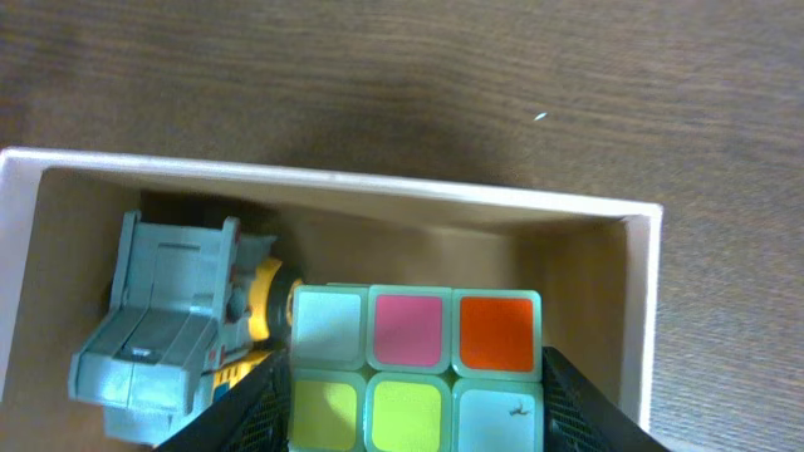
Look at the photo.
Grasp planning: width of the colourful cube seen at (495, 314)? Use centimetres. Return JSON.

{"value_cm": 1.8}

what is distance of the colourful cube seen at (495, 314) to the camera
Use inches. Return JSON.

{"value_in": 3.3}

